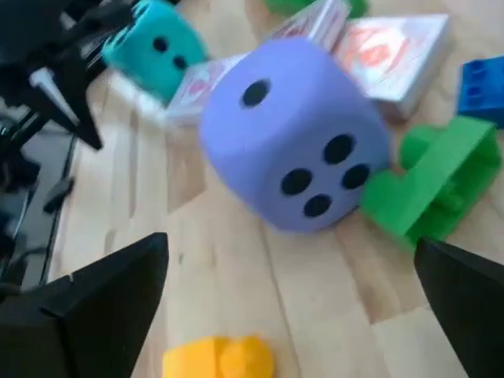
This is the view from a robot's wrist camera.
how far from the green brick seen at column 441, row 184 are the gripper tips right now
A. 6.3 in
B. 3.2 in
B. 3.2 in
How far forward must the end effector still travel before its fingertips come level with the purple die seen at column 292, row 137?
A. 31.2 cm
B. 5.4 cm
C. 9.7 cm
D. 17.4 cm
B. 5.4 cm
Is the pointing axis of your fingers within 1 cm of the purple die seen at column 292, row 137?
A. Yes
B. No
B. No
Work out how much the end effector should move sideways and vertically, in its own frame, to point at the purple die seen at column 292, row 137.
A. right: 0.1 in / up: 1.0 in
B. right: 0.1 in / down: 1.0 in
A. right: 0.1 in / up: 1.0 in
